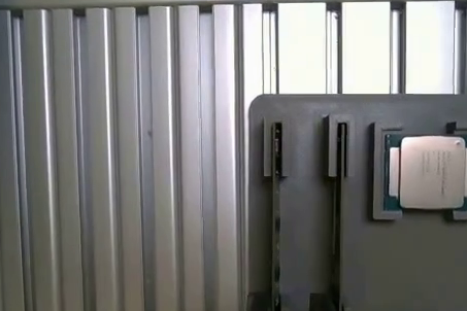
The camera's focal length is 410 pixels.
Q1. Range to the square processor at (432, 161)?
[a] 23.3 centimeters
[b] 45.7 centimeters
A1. a

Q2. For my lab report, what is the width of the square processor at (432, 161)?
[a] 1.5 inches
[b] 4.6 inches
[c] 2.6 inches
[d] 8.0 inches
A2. a

